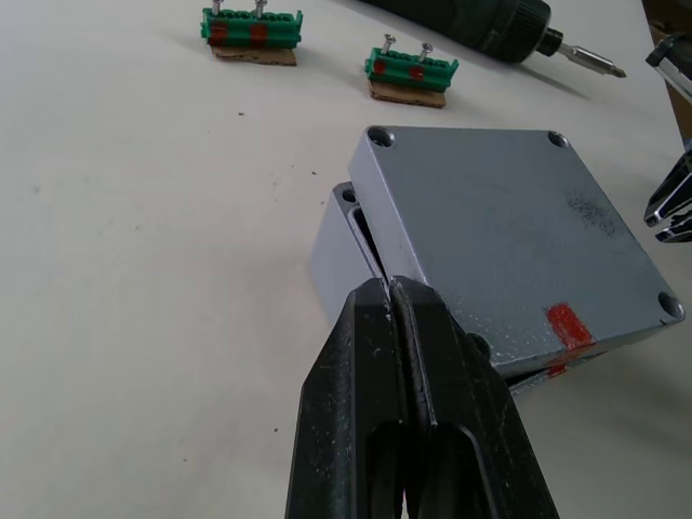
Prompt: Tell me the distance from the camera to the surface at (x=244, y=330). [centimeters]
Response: 13.7

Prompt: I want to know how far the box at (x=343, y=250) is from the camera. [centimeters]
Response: 12.1

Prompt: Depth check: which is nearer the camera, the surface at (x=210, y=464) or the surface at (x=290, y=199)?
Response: surface at (x=210, y=464)

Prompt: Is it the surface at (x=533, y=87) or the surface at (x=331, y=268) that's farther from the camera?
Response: surface at (x=533, y=87)

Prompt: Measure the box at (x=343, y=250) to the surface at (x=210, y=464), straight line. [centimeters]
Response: 6.9

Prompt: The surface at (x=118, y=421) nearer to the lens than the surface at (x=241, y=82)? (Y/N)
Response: Y

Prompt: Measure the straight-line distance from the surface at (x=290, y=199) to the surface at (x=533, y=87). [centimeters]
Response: 19.6

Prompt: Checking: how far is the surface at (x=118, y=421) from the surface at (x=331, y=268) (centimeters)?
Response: 7.2

